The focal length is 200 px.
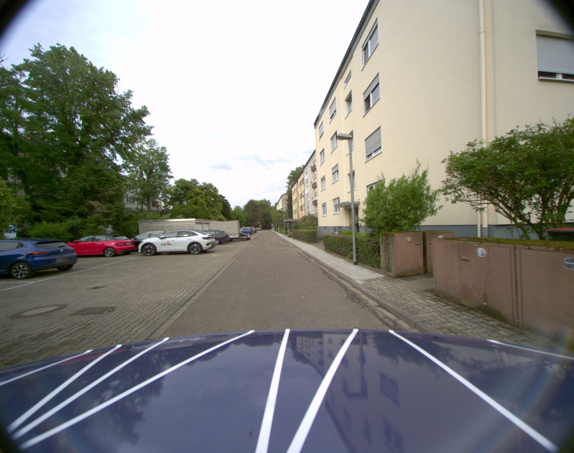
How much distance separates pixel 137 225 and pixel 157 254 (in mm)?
13474

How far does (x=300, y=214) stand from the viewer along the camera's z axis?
47938 millimetres

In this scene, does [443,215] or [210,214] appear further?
[210,214]

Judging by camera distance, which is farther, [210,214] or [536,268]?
[210,214]

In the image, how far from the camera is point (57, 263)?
25.4 feet

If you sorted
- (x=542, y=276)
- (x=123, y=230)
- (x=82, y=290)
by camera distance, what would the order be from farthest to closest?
(x=123, y=230), (x=82, y=290), (x=542, y=276)

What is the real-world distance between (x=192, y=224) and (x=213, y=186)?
3088 cm

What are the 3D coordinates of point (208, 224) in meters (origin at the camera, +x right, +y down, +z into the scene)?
(-10.79, -0.56, 27.24)

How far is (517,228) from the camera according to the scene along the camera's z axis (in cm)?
302

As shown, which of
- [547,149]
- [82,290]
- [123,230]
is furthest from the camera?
[123,230]

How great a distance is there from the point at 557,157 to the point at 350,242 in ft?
17.2

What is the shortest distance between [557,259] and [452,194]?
1496 mm

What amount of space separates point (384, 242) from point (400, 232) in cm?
77

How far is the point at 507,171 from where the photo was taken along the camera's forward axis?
8.70ft

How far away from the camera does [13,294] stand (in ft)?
19.7

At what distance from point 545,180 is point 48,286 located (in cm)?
1251

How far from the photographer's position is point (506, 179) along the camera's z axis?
107 inches

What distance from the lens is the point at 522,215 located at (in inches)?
115

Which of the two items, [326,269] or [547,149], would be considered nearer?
[547,149]

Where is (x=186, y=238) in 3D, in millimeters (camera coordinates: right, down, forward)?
(-6360, 610, 12658)

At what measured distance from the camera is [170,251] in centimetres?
1249

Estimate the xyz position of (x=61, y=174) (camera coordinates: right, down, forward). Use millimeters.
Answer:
(-21588, -5158, 19196)

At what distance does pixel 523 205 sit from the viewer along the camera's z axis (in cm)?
276
